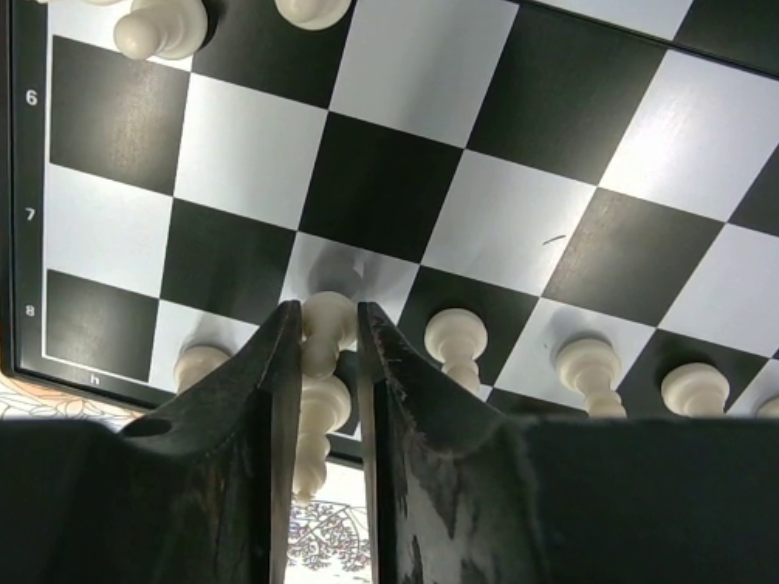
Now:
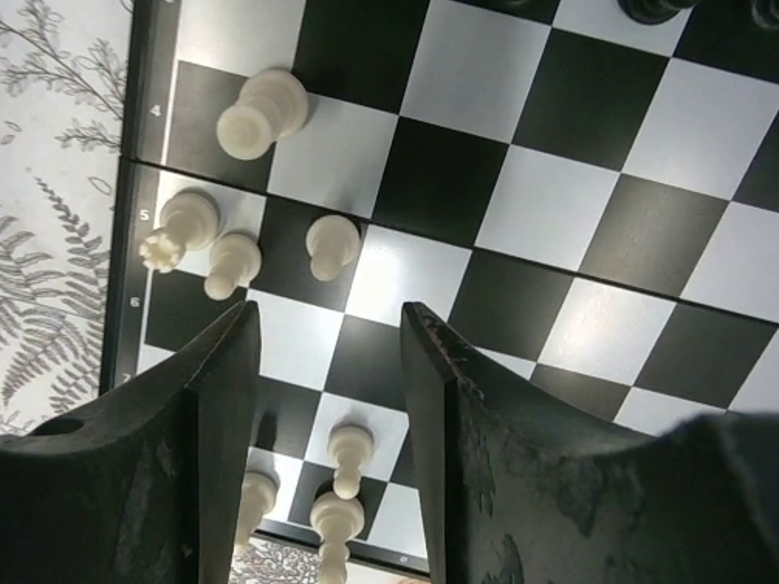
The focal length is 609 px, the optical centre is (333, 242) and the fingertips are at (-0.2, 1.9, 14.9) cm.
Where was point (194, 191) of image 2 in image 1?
out of view
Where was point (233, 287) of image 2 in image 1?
[161, 48]
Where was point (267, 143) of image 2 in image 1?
out of view
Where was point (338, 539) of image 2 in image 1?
[317, 430]
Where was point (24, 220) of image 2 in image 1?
out of view
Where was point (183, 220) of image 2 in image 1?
out of view
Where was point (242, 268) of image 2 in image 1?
[177, 25]
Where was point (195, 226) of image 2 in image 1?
out of view
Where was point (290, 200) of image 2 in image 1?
out of view
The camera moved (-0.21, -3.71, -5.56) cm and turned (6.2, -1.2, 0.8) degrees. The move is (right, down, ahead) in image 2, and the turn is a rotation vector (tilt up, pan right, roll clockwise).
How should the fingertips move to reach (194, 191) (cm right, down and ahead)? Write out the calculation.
Match in image 1: out of view, so can't triangulate
Depth by eye ≈ 18.3 cm
Right of the camera = (x - centre x) · depth / focal length = (194 - 333) · 18.3 / 609 = -4.2 cm
Down from the camera = (y - centre y) · depth / focal length = (191 - 242) · 18.3 / 609 = -1.5 cm
Offset = (right, down, depth) - fingertips = (-4.2, -1.5, 18.3) - (-0.2, 1.9, 14.9) = (-4.0, -3.4, 3.4) cm
Between the fingers? no
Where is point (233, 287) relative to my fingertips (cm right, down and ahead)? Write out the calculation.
Match in image 1: (161, 48)
Lens distortion: small
With the camera's turn undone = (161, 48) rotated by (-6.2, 1.2, -0.8) degrees = (177, 122)
Parallax in y = 122 - 287 = -165 px
Pixels from centre = 122 - 242 = -120 px
Depth = (focal length · move down - pixels from centre · move ahead) / parallax = (609 · (-3.71) - (-120) · (-5.56)) / (-165) = (-2259.39 - 667.2) / (-165) = -2926.59 / (-165) = 17.7 cm
Right of the camera = (x - centre x) · depth / focal length = (233 - 333) · 17.7 / 609 = -2.9 cm
Down from the camera = (y - centre y) · depth / focal length = (287 - 242) · 17.7 / 609 = 1.3 cm
Offset = (right, down, depth) - fingertips = (-2.9, 1.3, 17.7) - (-0.2, 1.9, 14.9) = (-2.7, -0.6, 2.8) cm
Between the fingers? no
